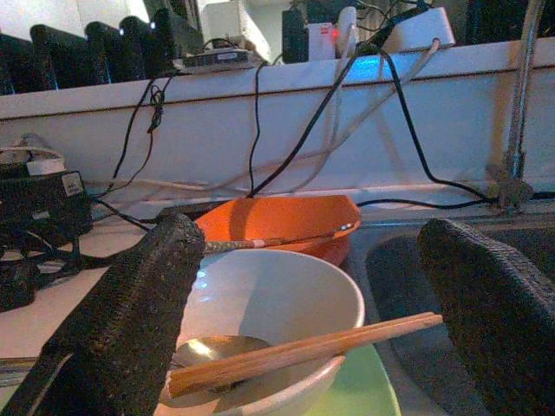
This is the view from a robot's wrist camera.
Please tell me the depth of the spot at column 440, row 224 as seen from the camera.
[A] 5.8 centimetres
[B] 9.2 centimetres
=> B
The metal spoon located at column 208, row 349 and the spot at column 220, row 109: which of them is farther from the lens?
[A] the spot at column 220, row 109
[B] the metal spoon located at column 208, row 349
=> A
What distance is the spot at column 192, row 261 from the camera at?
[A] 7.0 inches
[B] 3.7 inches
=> B
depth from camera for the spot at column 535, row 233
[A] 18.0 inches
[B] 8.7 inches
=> A
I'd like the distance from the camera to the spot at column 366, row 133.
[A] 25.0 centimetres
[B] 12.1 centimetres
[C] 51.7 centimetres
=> C
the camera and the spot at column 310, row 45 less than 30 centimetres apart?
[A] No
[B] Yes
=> A
